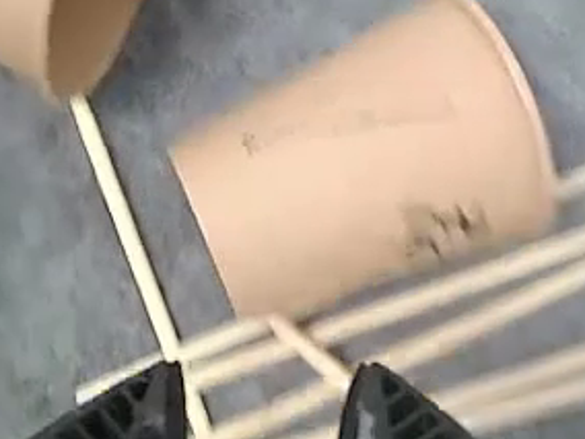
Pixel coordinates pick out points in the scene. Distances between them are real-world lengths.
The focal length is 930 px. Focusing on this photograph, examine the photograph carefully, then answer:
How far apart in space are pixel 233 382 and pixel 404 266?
0.065m

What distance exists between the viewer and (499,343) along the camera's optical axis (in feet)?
0.952

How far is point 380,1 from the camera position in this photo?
0.307m

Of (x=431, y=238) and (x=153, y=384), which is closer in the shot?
(x=153, y=384)

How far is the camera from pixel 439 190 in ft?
0.768

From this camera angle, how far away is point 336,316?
28.3 cm

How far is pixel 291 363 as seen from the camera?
0.279m

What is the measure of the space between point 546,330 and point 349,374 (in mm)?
66

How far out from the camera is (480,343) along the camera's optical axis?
288 millimetres

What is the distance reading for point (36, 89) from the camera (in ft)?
0.934

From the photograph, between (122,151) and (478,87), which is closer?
(478,87)

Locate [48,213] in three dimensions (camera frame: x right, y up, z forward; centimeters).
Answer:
(-7.4, 0.2, 27.8)

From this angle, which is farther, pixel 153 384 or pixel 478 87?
pixel 478 87

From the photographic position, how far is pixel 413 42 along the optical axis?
236 millimetres

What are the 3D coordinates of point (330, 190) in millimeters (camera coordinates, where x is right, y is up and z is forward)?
(9, 7, 232)

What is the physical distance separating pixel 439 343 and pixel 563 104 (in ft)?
0.297

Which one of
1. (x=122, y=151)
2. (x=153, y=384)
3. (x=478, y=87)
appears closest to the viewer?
(x=153, y=384)

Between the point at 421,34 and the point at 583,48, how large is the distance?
10.1cm

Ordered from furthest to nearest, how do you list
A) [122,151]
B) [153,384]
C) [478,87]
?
[122,151]
[478,87]
[153,384]

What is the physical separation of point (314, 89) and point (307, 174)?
0.076 feet

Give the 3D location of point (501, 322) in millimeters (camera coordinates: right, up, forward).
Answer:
(65, -32, 290)

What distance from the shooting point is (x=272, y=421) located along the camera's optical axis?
271 mm

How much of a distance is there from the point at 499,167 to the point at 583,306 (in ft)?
0.281
